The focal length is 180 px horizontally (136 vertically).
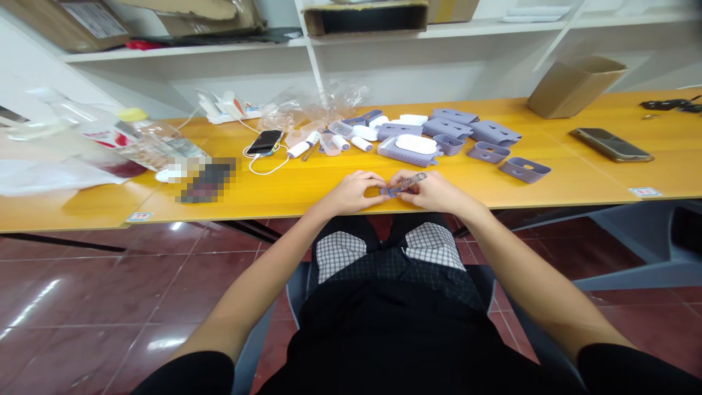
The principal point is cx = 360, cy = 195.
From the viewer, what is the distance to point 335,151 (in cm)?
46.0

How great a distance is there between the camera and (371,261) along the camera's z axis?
42.1cm

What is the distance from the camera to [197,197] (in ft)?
1.315

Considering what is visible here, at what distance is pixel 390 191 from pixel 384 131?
0.774 ft

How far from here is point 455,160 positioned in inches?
16.87

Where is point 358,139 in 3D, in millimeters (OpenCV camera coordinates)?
(-5, -199, 469)

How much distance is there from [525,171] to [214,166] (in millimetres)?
700

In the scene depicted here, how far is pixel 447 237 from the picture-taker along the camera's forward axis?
476mm

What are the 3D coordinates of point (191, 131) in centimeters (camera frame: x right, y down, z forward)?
(-58.0, -29.2, 60.0)

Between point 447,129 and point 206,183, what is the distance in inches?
24.79

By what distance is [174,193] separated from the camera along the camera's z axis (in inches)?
14.57

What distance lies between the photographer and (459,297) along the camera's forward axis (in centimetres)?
33.8

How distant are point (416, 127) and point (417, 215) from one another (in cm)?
37.0

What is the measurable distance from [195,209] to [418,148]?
518 millimetres

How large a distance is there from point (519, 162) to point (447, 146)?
162 mm

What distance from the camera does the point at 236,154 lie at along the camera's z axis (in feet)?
1.679

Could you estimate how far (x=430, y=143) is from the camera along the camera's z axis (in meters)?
0.391

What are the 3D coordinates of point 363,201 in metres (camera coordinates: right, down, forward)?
(0.004, 0.015, 0.317)
